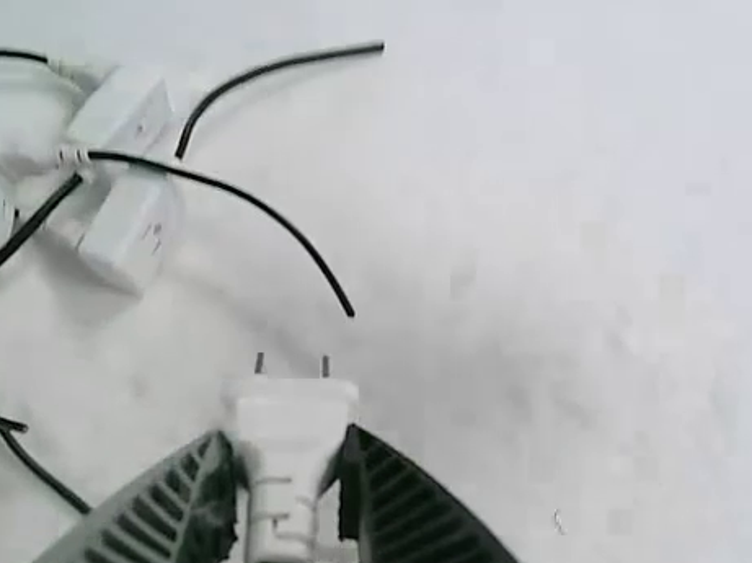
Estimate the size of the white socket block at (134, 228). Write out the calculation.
Actual size ≈ 4.5 cm
Edge pixels: (106, 279), (164, 177)
Size in the image = √((164 - 106)² + (279 - 177)²) = 117 px
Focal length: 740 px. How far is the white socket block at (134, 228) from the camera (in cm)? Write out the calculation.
Depth = focal length · actual size / size in the image = 740 · 4.5 / 117 = 28.5 cm
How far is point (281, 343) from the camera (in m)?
0.285
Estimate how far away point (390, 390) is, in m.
0.282
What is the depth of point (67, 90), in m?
0.327
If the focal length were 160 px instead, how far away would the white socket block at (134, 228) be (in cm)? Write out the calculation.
Depth = focal length · actual size / size in the image = 160 · 4.5 / 117 = 6.2 cm
